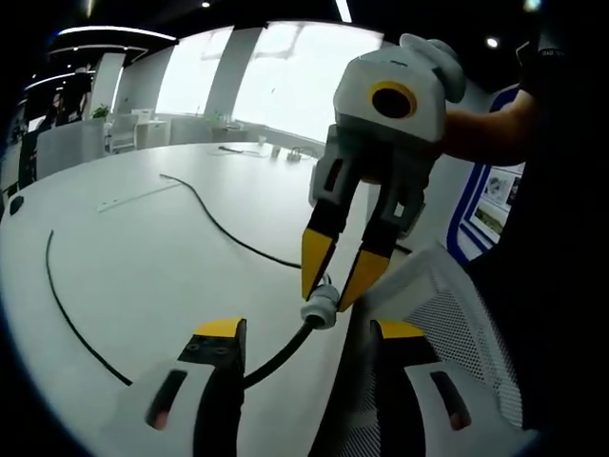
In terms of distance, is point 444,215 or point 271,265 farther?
point 444,215

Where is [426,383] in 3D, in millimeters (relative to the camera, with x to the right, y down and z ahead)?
(41, 53, 45)

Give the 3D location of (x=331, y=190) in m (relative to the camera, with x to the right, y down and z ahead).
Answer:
(0.017, -0.028, 0.143)

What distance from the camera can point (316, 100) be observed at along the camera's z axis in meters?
2.198

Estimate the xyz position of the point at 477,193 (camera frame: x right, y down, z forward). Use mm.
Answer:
(1641, -353, 1420)

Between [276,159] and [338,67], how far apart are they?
1824mm

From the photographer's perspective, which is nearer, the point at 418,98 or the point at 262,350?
the point at 418,98

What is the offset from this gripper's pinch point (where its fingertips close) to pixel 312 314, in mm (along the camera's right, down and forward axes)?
(-1, -4, 7)

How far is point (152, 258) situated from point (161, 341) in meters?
0.157

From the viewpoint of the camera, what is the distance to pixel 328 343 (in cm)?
24.7

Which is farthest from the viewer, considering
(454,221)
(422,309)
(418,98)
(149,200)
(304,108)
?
(304,108)

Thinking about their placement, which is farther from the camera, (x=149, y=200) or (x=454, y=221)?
(x=454, y=221)

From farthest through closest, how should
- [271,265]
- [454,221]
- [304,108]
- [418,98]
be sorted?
[304,108] → [454,221] → [271,265] → [418,98]

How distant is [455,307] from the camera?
18.7cm

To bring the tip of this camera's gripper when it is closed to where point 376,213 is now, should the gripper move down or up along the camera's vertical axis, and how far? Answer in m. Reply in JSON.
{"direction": "up", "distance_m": 0.070}

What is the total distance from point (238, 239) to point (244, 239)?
12 millimetres

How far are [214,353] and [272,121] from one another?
9.542 ft

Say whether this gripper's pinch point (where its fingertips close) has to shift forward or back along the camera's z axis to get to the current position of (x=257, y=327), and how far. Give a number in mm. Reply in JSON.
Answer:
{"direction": "forward", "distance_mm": 121}

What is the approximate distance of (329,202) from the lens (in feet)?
0.460

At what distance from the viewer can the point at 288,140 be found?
2.471 m

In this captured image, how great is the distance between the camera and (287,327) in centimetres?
25.3

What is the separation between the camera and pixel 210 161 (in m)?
0.845

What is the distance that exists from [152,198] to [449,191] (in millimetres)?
2611

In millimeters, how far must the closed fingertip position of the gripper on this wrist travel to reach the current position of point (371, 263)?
55

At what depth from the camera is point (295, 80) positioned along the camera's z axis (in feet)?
7.070

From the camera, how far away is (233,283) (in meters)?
0.292

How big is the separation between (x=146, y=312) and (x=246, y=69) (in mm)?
3367
